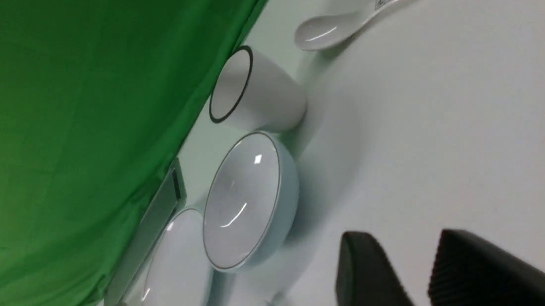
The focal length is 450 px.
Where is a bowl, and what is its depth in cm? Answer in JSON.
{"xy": [245, 199], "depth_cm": 45.5}
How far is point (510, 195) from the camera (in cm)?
23.5
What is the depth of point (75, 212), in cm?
74.6
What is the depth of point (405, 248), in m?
0.280
